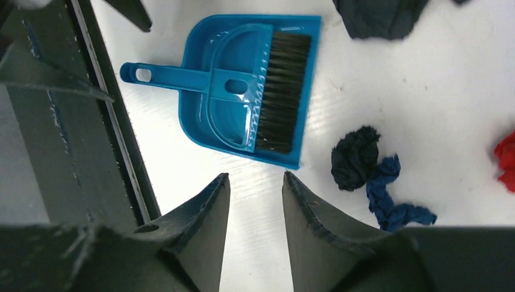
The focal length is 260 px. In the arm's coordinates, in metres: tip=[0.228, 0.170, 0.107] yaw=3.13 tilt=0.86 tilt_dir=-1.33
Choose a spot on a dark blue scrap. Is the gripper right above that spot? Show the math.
Dark blue scrap: pixel (394, 216)
Where the gripper would land: (280, 160)
Error right in the picture ~ 0.090 m
Error up in the picture ~ -0.041 m
Picture right, in the arm's axes = (cos(yaw), sin(yaw)) = (cos(3.13), sin(3.13)) = (-1.000, 0.012)
Picture up, in the arm's axes = (-sin(yaw), cos(yaw)) = (-0.012, -1.000)
Move = error right * picture right + error up * picture up = 0.090 * (-1.000, 0.012) + (-0.041) * (-0.012, -1.000) = (-0.090, 0.042) m
New position = tip + move = (0.228, 0.170) + (-0.090, 0.042) = (0.138, 0.212) m
Distance to move = sqrt((-0.090)**2 + 0.042**2) = 0.099 m
Lined up (within 0.02 m)? 0.099 >= 0.02, so no
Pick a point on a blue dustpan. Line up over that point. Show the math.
Blue dustpan: pixel (217, 80)
Where the gripper would land: (280, 160)
Error right in the picture ~ -0.054 m
Error up in the picture ~ 0.070 m
Picture right, in the arm's axes = (cos(yaw), sin(yaw)) = (cos(3.13), sin(3.13)) = (-1.000, 0.012)
Picture up, in the arm's axes = (-sin(yaw), cos(yaw)) = (-0.012, -1.000)
Move = error right * picture right + error up * picture up = -0.054 * (-1.000, 0.012) + 0.070 * (-0.012, -1.000) = (0.053, -0.071) m
New position = tip + move = (0.228, 0.170) + (0.053, -0.071) = (0.281, 0.099) m
Distance to move = sqrt(0.053**2 + (-0.071)**2) = 0.089 m
Lined up before the move (within 0.02 m)? 0.089 >= 0.02, so no
